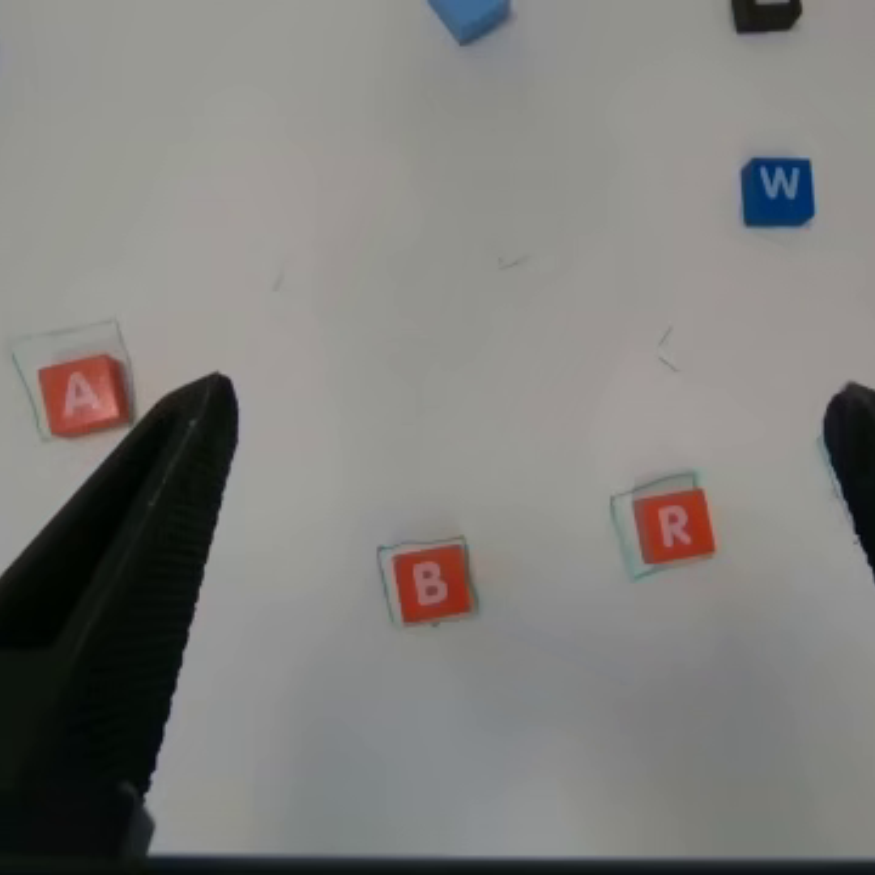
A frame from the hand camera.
In reality, the orange block at (81,385) is 3.4 cm wide.
